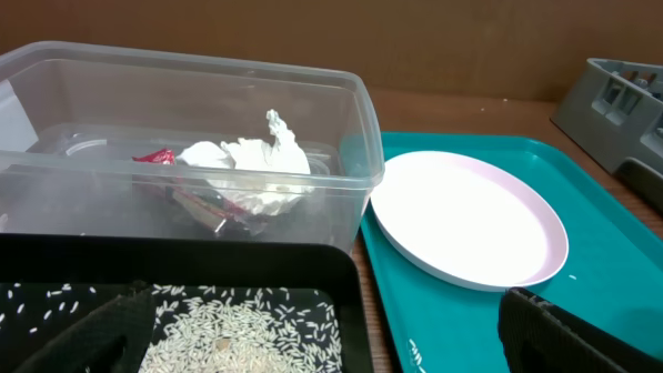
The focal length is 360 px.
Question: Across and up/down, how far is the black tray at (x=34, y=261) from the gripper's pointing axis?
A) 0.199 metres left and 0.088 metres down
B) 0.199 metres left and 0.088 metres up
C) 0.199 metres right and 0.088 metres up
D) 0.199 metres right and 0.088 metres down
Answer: A

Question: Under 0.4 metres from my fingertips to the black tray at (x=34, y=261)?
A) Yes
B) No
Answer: A

